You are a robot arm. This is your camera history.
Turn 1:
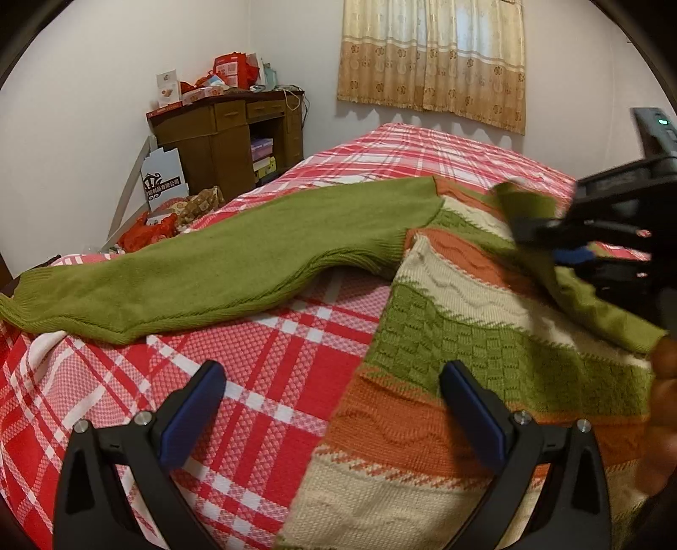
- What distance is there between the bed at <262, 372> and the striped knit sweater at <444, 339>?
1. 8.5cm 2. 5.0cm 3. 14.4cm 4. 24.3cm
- 1. 8.5cm
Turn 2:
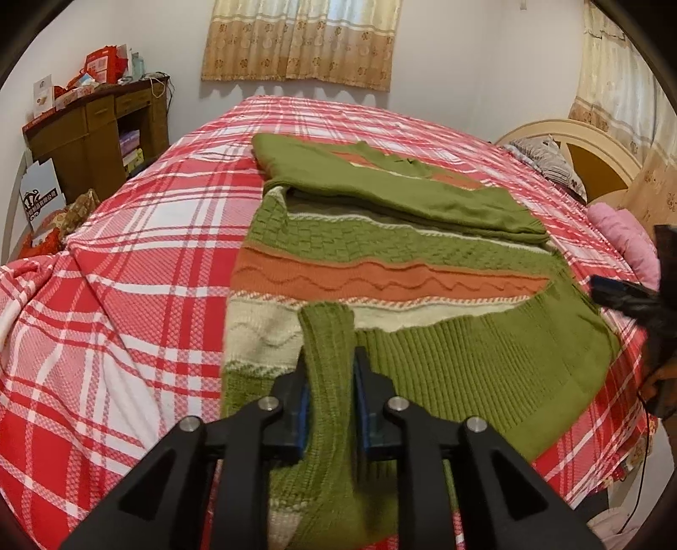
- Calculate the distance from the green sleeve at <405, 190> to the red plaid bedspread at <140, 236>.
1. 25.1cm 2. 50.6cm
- 1. 25.1cm
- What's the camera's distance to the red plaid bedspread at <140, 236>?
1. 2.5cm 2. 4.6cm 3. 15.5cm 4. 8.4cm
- 3. 15.5cm
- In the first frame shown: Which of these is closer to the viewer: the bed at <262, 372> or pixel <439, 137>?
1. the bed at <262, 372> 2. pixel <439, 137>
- 1. the bed at <262, 372>
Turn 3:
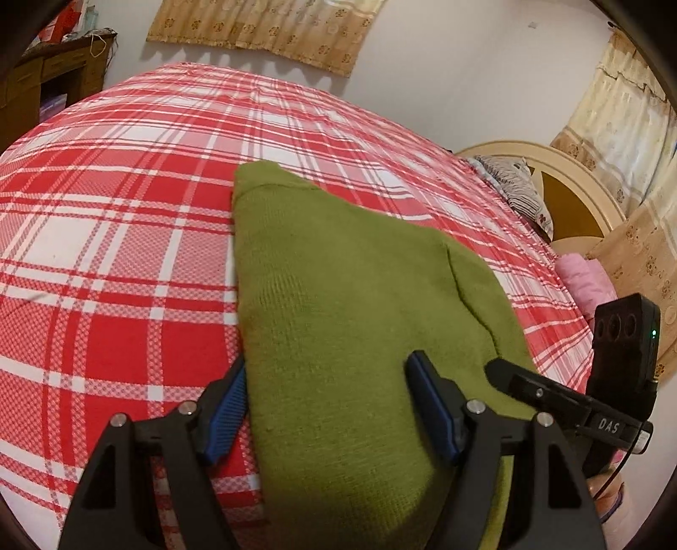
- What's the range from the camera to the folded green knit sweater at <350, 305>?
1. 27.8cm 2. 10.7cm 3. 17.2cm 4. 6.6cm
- 2. 10.7cm
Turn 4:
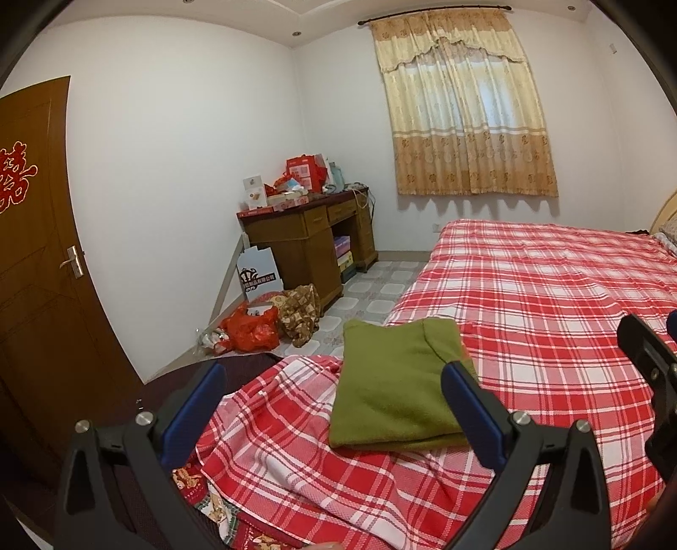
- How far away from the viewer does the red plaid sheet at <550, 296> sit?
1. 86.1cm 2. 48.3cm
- 2. 48.3cm
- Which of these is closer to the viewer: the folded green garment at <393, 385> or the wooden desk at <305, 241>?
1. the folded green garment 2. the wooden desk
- 1. the folded green garment
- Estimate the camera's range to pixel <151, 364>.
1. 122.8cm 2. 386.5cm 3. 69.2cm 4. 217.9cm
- 1. 122.8cm
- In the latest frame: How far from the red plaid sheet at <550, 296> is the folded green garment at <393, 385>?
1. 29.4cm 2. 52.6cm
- 2. 52.6cm
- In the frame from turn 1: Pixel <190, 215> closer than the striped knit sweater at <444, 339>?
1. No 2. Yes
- 1. No
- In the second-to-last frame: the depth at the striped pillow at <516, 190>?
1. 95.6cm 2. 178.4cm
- 1. 95.6cm
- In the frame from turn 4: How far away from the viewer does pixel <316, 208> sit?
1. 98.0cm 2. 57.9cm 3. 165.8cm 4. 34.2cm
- 3. 165.8cm
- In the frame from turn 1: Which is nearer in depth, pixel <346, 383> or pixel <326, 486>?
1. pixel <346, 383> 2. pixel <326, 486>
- 2. pixel <326, 486>
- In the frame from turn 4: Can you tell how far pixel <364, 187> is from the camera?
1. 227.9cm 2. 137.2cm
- 1. 227.9cm
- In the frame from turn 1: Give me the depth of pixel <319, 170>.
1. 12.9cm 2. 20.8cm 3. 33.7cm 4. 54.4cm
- 3. 33.7cm
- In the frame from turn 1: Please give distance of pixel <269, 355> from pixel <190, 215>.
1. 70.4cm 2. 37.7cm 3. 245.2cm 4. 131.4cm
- 4. 131.4cm
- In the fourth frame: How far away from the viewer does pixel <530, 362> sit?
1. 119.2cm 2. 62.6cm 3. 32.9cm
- 3. 32.9cm
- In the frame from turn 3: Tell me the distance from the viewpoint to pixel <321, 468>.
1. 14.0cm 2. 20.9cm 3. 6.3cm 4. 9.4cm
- 3. 6.3cm
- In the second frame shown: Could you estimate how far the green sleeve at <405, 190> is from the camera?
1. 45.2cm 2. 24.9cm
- 2. 24.9cm
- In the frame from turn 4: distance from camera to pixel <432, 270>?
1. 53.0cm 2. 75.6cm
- 2. 75.6cm
